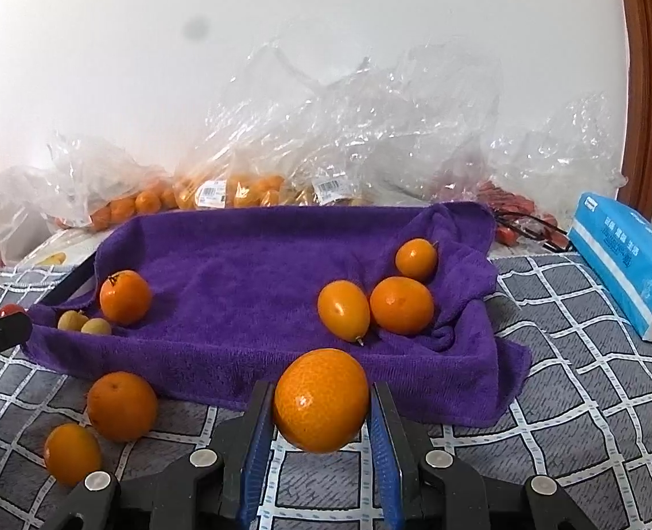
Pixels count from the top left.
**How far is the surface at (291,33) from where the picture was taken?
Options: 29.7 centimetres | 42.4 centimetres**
42.4 centimetres

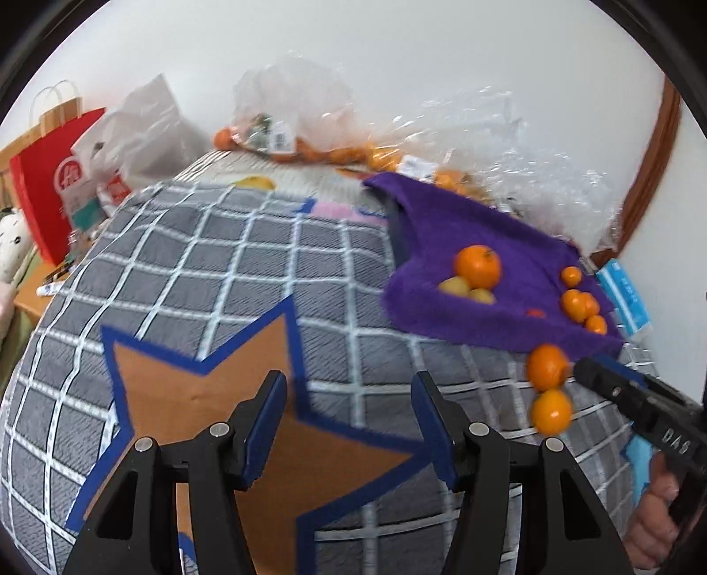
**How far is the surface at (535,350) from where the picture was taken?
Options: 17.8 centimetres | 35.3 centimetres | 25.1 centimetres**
17.8 centimetres

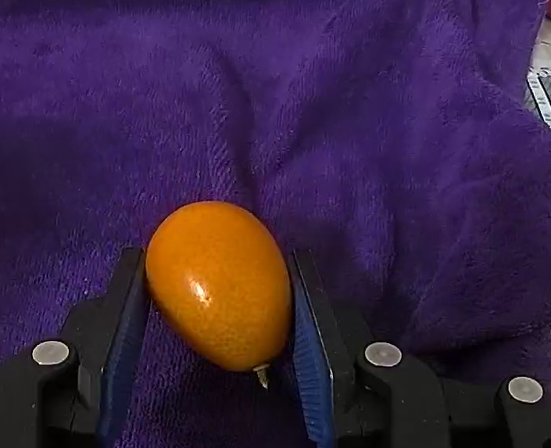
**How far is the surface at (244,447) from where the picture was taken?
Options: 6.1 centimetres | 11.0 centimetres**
11.0 centimetres

